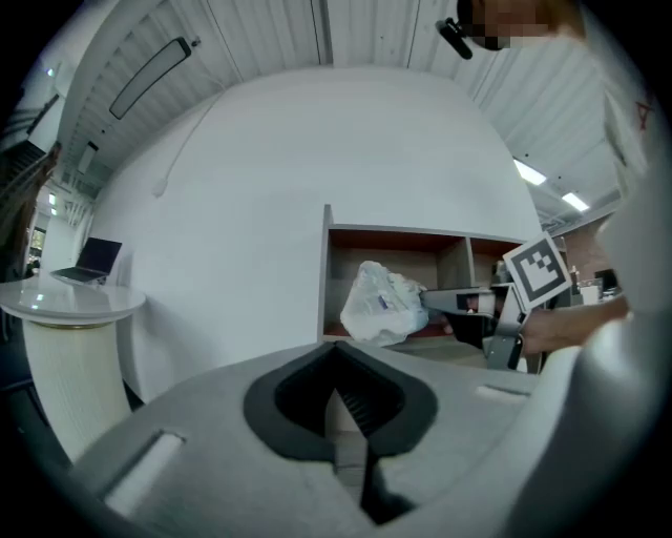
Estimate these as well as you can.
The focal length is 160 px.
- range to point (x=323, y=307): 11.0 inches
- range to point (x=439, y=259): 15.4 inches
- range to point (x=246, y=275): 17.5 inches
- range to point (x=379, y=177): 18.8 inches
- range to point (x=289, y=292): 16.9 inches
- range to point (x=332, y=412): 13.2 inches
